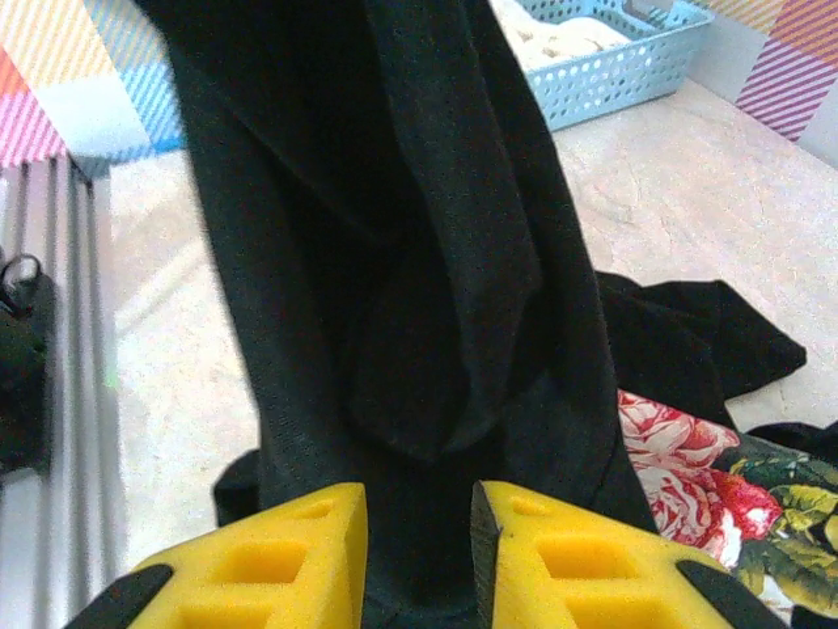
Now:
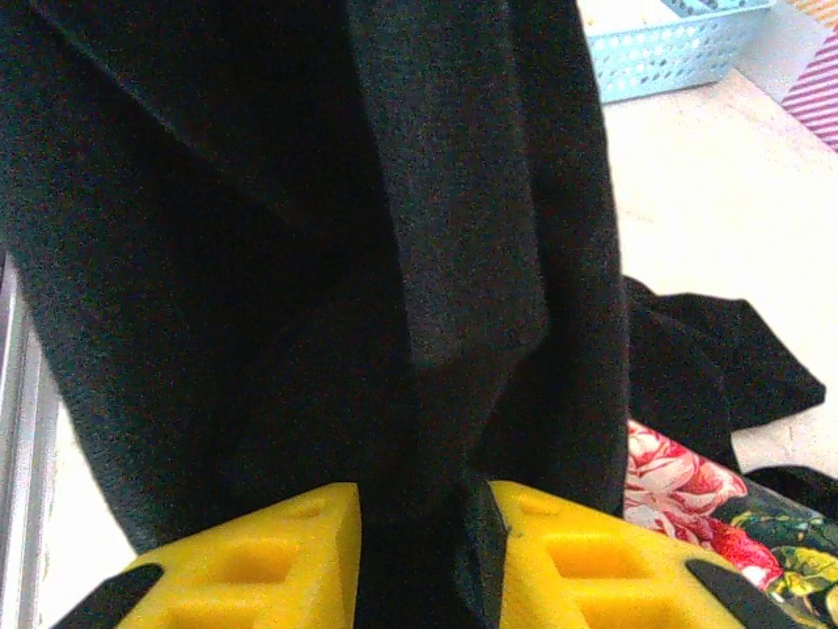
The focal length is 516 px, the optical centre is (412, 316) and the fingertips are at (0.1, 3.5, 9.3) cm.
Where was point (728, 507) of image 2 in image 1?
[725, 457]
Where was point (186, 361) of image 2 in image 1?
[297, 343]
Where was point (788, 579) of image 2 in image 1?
[789, 516]
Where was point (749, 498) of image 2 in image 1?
[742, 447]
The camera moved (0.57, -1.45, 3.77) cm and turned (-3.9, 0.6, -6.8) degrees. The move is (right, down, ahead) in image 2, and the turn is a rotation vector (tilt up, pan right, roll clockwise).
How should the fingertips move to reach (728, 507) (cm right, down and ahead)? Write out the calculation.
Same point in image 1: (725, 457)
Lens distortion: small
Without the rotation = (725, 457) rotated by (3.9, -0.6, 6.8) degrees = (696, 454)
Shift in y = 454 - 507 = -53 px
Pixels from centre = 454 - 316 = 138 px
Depth = (focal length * move down - pixels from centre * move ahead) / shift = (516 * (-1.45) - 138 * 3.77) / (-53) = (-748.2 - 520.26) / (-53) = -1268.46 / (-53) = 23.9 cm
Right of the camera: about 14.8 cm
Down from the camera: about 9.0 cm
Offset = (right, down, depth) - fingertips = (14.8, 9.0, 23.9) - (0.1, 3.5, 9.3) = (14.7, 5.5, 14.6) cm
Would closing now pinch that exact spot? no
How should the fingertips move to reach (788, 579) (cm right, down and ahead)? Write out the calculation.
Same point in image 1: (789, 516)
Lens distortion: small
Without the rotation = (789, 516) rotated by (3.9, -0.6, 6.8) degrees = (748, 516)
Shift in y = 516 - 579 = -63 px
Pixels from centre = 516 - 316 = 200 px
Depth = (focal length * move down - pixels from centre * move ahead) / shift = (516 * (-1.45) - 200 * 3.77) / (-63) = (-748.2 - 754) / (-63) = -1502.2 / (-63) = 23.8 cm
Right of the camera: about 17.5 cm
Down from the camera: about 12.3 cm
Offset = (right, down, depth) - fingertips = (17.5, 12.3, 23.8) - (0.1, 3.5, 9.3) = (17.4, 8.8, 14.5) cm
Would closing now pinch that exact spot? no
